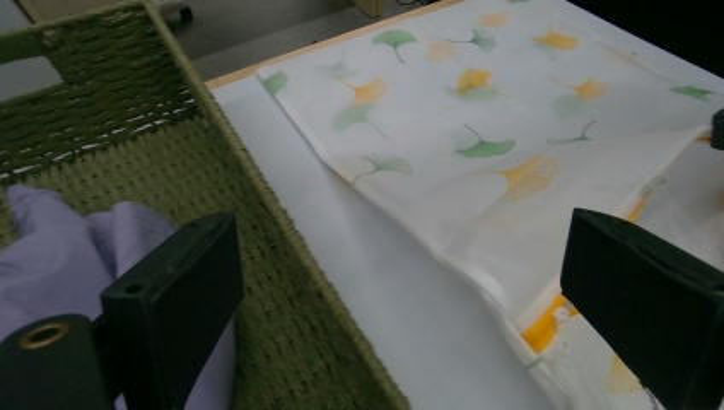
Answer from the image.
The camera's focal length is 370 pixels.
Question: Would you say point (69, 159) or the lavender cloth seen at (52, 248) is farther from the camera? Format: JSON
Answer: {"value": "point (69, 159)"}

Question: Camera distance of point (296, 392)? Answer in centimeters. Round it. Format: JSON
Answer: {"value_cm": 23}

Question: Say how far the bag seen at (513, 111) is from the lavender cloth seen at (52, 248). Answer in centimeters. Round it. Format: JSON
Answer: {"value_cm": 40}

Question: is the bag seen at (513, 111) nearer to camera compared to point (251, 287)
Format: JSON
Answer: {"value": false}

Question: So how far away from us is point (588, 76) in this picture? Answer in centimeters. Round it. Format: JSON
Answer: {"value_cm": 42}

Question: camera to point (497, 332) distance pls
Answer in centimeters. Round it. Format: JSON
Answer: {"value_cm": 25}

